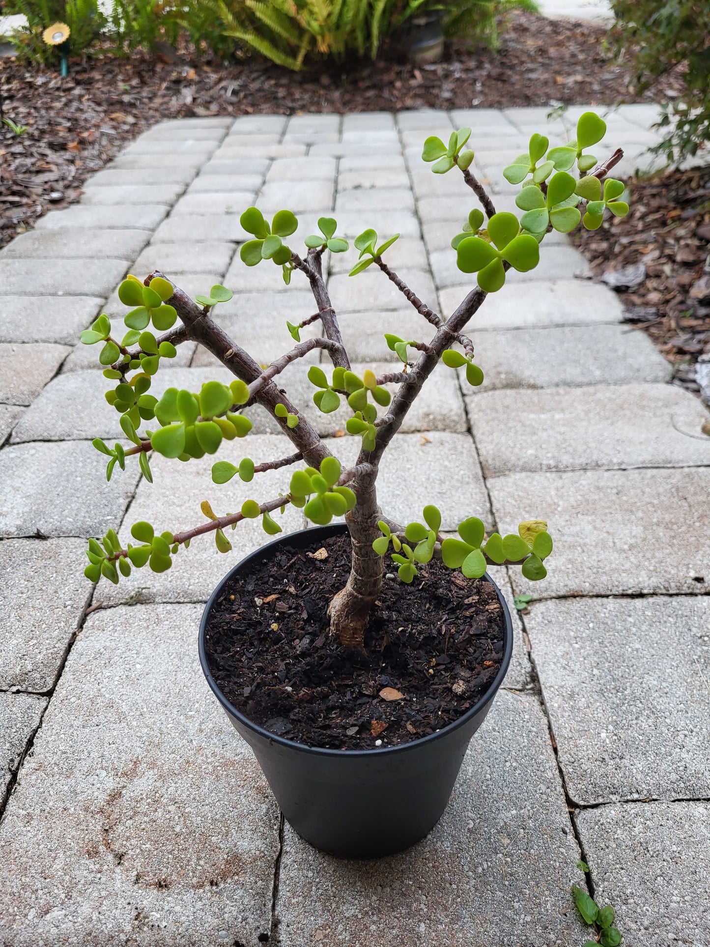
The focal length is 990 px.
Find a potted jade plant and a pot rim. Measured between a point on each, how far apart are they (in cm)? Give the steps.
Potted jade plant: at (365, 584), depth ≈ 52.8 cm
Pot rim: at (328, 750), depth ≈ 47.5 cm
Gap in the image plane ≈ 7.6 cm
Depth gap = 52.8 − 47.5 = 5.3 cm
Distance = √(gap in the image plane² + depth gap²) = √(7.6² + 5.3²) = 9.3 cm
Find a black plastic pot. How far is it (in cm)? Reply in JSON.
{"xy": [358, 777], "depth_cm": 48.9}
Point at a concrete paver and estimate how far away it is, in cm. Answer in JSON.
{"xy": [567, 356], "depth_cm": 99.9}
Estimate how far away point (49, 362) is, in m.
1.00
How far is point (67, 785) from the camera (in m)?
0.59
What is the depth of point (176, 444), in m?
0.35
